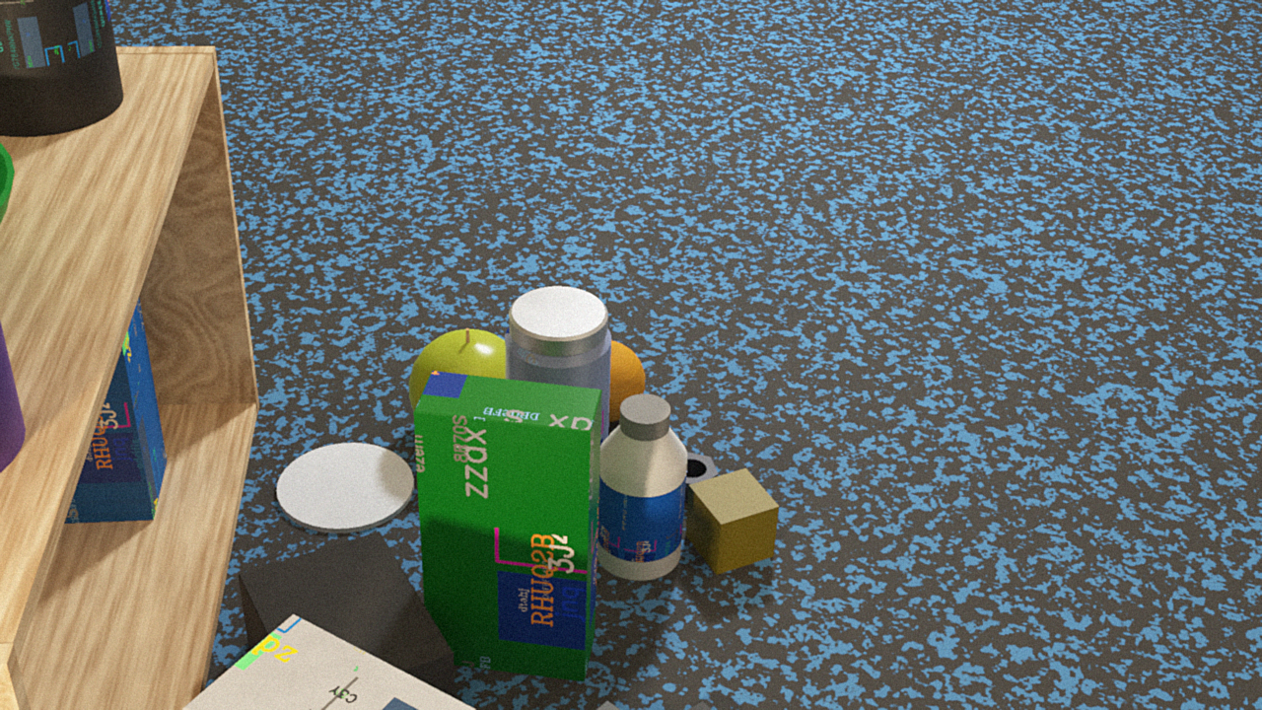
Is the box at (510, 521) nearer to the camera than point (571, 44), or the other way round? The box at (510, 521).
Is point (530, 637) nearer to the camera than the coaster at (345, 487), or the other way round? Point (530, 637).
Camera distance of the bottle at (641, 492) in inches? 36.4 inches.
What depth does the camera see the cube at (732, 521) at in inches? 37.4 inches.
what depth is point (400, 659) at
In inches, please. 32.6 inches.
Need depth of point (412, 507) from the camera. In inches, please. 39.9 inches.
